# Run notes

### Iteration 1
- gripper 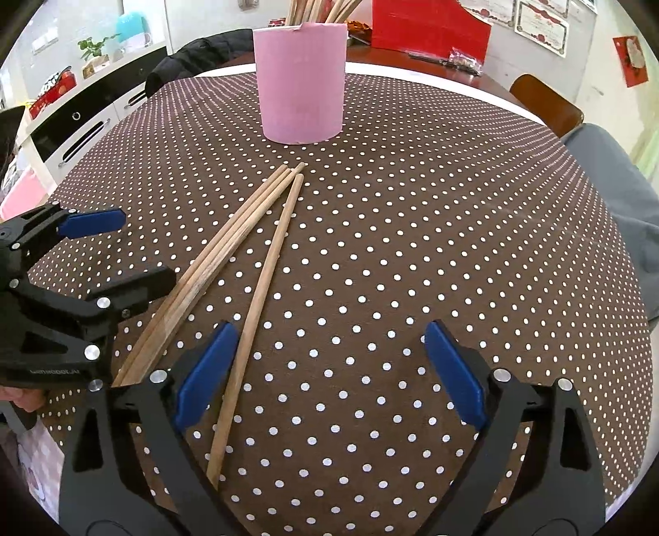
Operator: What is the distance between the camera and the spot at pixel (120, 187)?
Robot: about 7.5 inches
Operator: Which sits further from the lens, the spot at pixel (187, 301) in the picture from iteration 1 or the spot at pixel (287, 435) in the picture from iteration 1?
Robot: the spot at pixel (187, 301) in the picture from iteration 1

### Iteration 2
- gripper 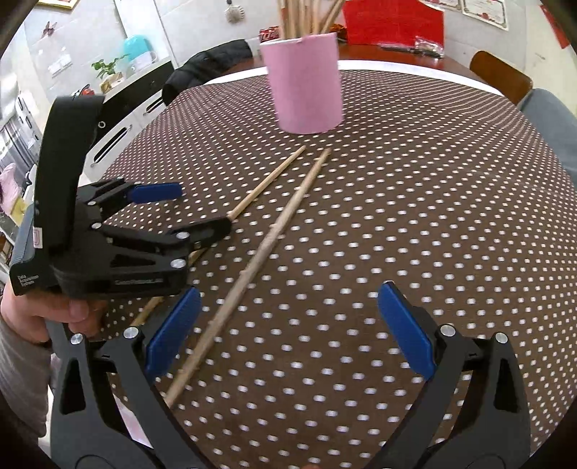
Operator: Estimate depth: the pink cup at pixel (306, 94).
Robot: about 7.9 inches
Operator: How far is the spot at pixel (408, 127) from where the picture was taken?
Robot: about 8.5 inches
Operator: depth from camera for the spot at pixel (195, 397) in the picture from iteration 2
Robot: about 3.8 inches
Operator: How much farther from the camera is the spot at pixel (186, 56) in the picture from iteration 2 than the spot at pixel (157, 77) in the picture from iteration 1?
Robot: 22.5 inches

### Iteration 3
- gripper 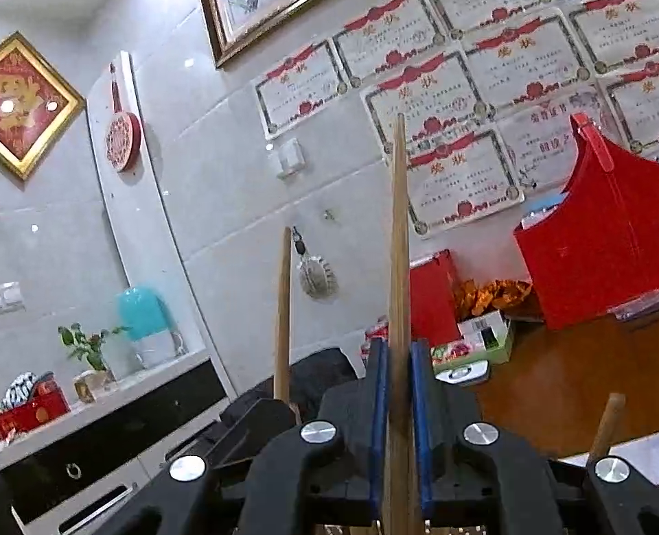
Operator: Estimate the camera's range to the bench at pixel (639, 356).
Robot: about 18.0 inches
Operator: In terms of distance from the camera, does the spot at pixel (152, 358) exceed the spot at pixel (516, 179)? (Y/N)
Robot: Y
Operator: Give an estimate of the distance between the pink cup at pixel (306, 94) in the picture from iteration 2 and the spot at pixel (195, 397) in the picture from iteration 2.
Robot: about 10.6 inches
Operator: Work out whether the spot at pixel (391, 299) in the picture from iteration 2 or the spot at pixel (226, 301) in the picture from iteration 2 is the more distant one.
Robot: the spot at pixel (226, 301) in the picture from iteration 2
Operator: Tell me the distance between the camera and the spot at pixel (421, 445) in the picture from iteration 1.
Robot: about 3.3 inches
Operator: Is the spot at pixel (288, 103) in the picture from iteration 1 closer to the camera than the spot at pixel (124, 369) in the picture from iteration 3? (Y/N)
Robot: Y
